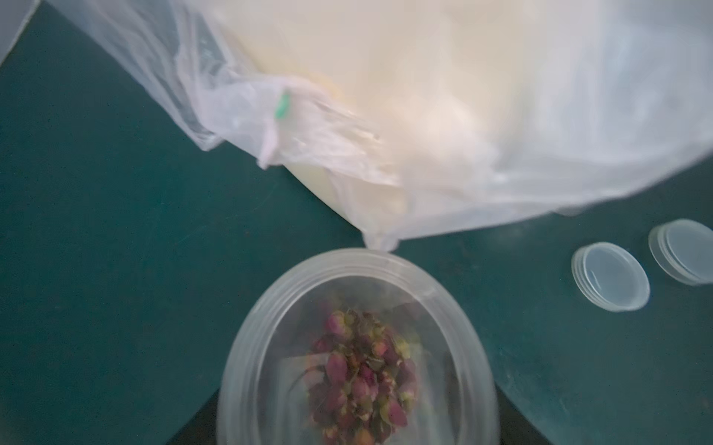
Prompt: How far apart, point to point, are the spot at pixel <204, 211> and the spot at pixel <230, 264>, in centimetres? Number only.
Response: 5.9

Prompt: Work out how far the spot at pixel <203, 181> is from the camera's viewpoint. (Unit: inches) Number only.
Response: 9.9

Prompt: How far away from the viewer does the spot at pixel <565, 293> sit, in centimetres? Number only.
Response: 22.2

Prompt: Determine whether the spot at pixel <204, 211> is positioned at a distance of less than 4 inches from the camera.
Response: no

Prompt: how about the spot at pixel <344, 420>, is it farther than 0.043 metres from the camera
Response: yes

